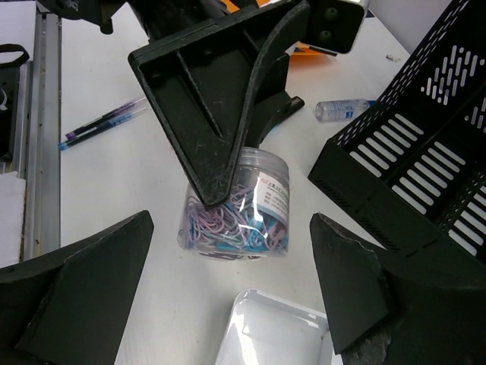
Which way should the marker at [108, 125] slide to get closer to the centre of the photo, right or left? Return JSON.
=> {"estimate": "right"}
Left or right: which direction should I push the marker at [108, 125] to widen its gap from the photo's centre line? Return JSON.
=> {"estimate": "left"}
